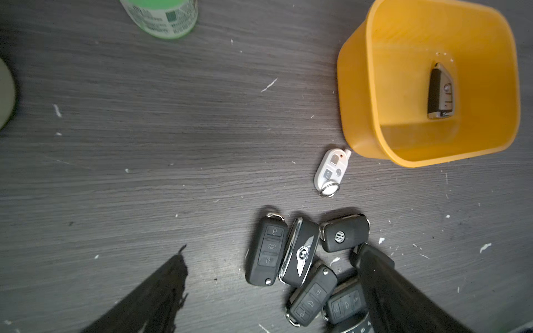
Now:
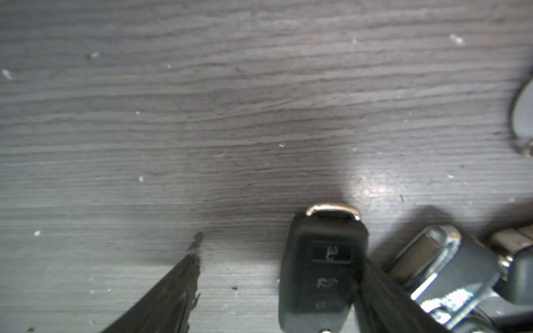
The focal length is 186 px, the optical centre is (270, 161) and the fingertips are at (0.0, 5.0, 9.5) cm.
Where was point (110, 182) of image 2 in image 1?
[159, 219]
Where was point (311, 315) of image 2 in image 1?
[263, 268]
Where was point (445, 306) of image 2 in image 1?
[304, 249]
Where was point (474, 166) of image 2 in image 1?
[309, 201]
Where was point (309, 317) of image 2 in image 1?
[263, 269]
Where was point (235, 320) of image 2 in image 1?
[213, 307]
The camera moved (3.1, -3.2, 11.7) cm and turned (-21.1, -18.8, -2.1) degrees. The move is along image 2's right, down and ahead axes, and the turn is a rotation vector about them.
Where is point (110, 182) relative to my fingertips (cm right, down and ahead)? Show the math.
In image 1: (159, 219)
Lens distortion: small
With the camera's turn undone = (159, 219) rotated by (21.1, 18.8, 2.1) degrees = (233, 143)
Parallax in x = 233 − 110 = 123 px
Pixels from centre = 233 − 270 = -37 px
Depth = (focal length × move right − pixels from centre × move ahead) / parallax = (186 × 3.1 − (-37) × 11.7) / 123 = (576.6 − (-432.9)) / 123 = 1009.5 / 123 = 8.2 cm
Right of the camera = (x − centre x) × depth / focal length = (110 − 270) × 8.2 / 186 = -7.1 cm
Down from the camera = (y − centre y) × depth / focal length = (182 − 161) × 8.2 / 186 = 0.9 cm
Offset = (right, down, depth) − fingertips = (-7.1, 0.9, 8.2) − (0.0, 5.0, 9.5) = (-7.1, -4.1, -1.3) cm
Would closing now pinch that exact spot? no
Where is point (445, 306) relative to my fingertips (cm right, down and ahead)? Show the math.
In image 1: (304, 249)
Lens distortion: small
With the camera's turn undone = (304, 249) rotated by (21.1, 18.8, 2.1) degrees = (365, 182)
Parallax in y = 182 − 306 = -124 px
Pixels from centre = 182 − 161 = 21 px
Depth = (focal length × move down − pixels from centre × move ahead) / parallax = (186 × (-3.2) − 21 × 11.7) / (-124) = (-595.2 − 245.7) / (-124) = -840.9 / (-124) = 6.8 cm
Right of the camera ≈ 6.4 cm
Down from the camera ≈ 5.0 cm
Offset = (right, down, depth) − fingertips = (6.4, 5.0, 6.8) − (0.0, 5.0, 9.5) = (6.4, 0.0, -2.7) cm
Would closing now pinch that exact spot? no
